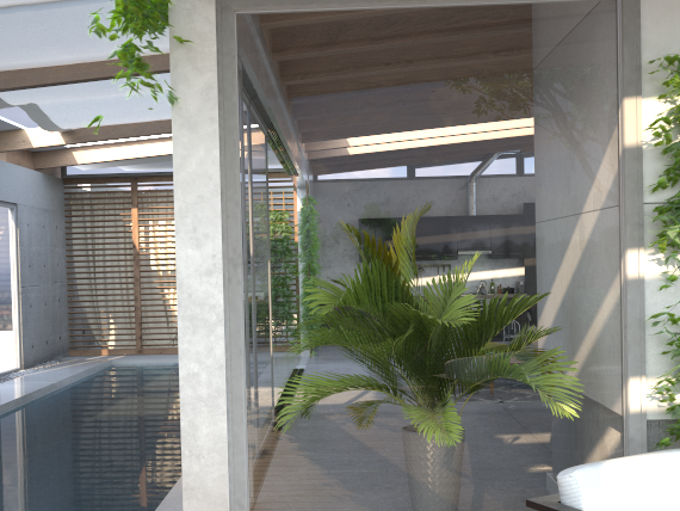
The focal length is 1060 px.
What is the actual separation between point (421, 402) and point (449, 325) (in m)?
0.36

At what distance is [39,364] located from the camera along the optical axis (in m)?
16.4

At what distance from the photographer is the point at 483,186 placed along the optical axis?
184 inches

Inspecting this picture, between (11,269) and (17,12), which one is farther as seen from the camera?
(11,269)

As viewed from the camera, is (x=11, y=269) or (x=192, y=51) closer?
(x=192, y=51)

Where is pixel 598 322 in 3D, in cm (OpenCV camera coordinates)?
(112, 30, 466)

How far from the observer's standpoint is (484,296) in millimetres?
4665

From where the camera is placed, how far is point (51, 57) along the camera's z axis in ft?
31.3

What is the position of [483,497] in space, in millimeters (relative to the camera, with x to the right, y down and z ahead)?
(633, 1066, 4658)

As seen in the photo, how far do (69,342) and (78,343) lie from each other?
0.61 meters

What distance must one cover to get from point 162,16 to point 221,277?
1163 mm

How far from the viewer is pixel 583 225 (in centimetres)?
466

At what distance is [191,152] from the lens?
182 inches

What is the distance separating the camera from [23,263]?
15.7 meters

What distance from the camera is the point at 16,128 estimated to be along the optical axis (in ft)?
46.7

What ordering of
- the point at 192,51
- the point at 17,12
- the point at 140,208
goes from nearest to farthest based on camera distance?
the point at 192,51 < the point at 17,12 < the point at 140,208

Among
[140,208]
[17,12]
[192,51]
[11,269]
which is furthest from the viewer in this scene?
[140,208]

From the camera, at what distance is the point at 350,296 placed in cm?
467

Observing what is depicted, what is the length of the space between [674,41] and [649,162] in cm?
53

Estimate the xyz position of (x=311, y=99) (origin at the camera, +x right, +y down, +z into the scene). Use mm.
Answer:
(-125, -682, 4676)

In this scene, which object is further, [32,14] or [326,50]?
[32,14]

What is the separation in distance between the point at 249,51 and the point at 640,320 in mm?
2059

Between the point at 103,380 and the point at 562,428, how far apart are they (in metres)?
10.9
